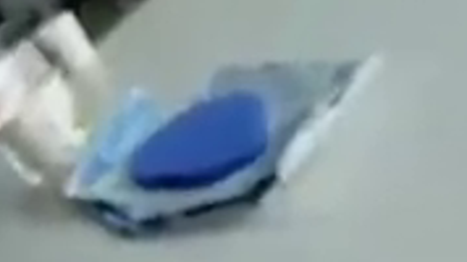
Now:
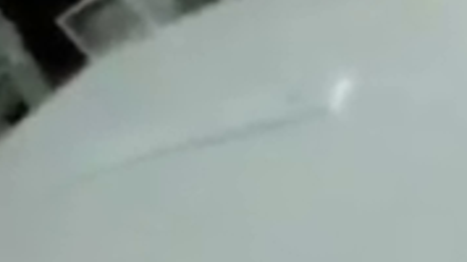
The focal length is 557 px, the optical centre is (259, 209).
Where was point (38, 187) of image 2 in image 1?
[243, 1]
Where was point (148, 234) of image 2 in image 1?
[401, 12]
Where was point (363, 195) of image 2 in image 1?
out of view
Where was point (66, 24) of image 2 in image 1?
out of view
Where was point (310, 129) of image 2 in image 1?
out of view
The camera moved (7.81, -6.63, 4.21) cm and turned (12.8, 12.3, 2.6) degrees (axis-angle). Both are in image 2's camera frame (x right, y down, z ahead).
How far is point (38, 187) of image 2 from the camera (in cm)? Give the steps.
In image 1: (243, 1)
Lens distortion: too large to triangulate
Estimated depth ≈ 53.8 cm
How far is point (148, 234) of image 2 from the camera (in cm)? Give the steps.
In image 1: (401, 12)
Lens distortion: too large to triangulate
Estimated depth ≈ 32.8 cm
